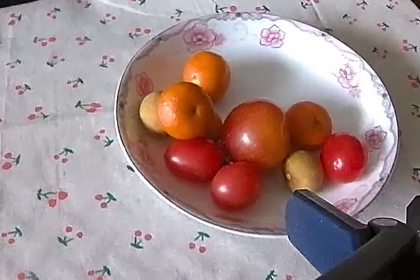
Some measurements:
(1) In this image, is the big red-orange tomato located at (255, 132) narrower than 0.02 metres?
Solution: nope
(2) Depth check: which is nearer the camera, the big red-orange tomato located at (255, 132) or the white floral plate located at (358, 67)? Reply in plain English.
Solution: That would be the big red-orange tomato.
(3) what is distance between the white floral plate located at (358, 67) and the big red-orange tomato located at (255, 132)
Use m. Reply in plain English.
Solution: It comes to 0.109 metres.
